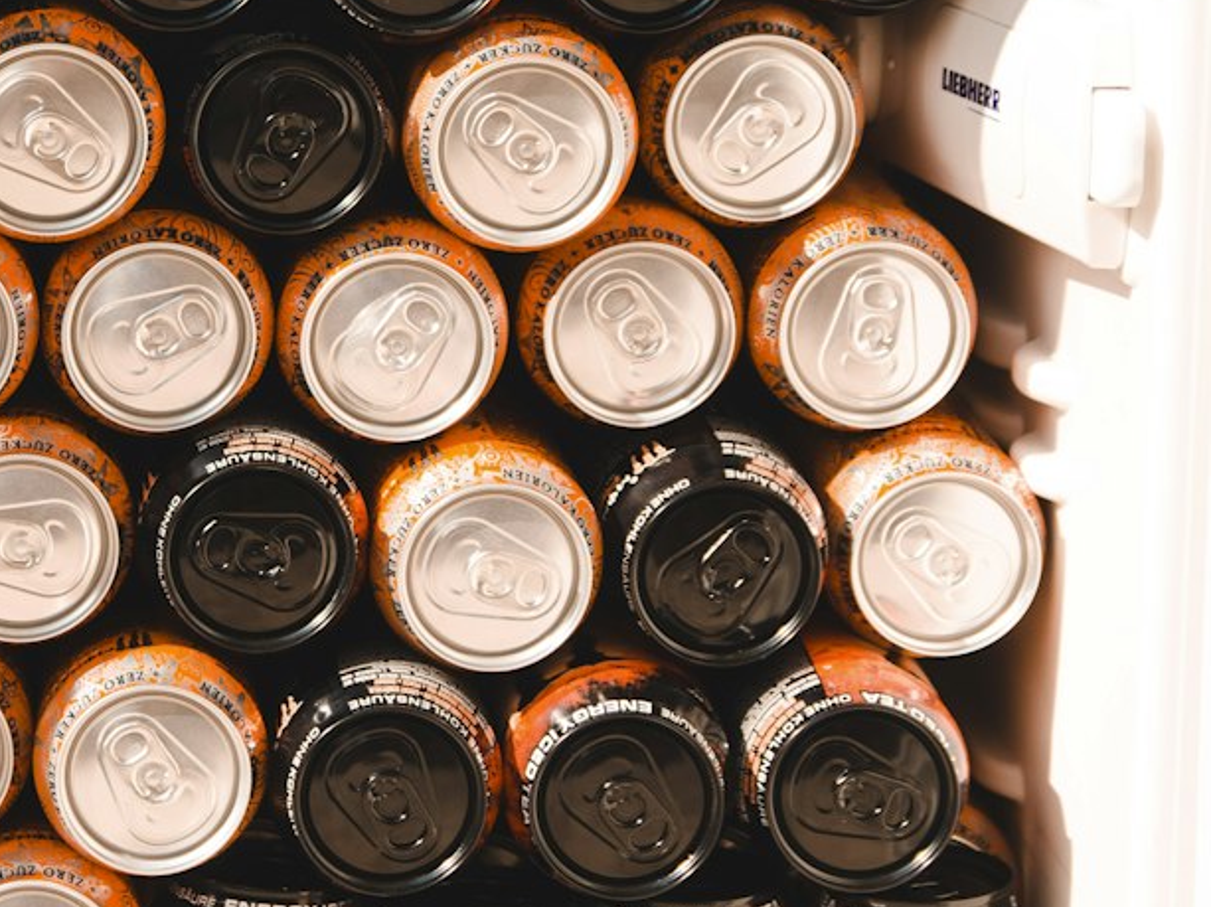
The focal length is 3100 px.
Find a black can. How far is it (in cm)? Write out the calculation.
Position in the image: (714, 542)
Edges: (666, 435), (765, 657)
Span in the image = sqrt((765 - 666)^2 + (657 - 435)^2) = 243 px
Physical span: about 6.6 cm
Distance = focal length * physical span / span in the image = 3100 * 6.6 / 243 = 84.2 cm
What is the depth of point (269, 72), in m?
0.841
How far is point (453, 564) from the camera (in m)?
0.850
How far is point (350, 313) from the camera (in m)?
0.849
